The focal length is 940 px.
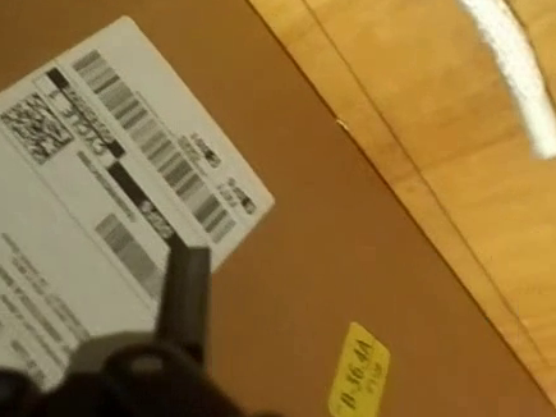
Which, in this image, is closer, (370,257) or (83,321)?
(83,321)

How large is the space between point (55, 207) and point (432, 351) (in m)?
0.20

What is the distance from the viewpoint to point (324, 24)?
0.44 meters

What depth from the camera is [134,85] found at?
0.38 meters

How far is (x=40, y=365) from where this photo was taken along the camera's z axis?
0.30m

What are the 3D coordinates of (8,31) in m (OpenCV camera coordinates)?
(-0.102, -0.067, 0.346)

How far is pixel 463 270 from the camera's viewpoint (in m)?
0.48

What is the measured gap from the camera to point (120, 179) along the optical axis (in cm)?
35.4

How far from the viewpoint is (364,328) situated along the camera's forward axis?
41.4 centimetres

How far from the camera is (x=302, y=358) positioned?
38.2 centimetres

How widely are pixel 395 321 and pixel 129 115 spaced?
0.510ft

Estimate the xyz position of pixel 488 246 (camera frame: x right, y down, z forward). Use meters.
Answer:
(0.102, 0.018, 0.464)

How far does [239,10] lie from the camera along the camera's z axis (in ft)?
1.47

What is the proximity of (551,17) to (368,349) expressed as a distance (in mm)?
160

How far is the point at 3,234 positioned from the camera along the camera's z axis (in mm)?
311

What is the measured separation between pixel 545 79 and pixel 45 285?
229 mm

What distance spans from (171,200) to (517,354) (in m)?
0.22

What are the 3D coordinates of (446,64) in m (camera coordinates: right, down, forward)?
(0.076, -0.065, 0.424)

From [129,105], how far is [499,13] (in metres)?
0.16
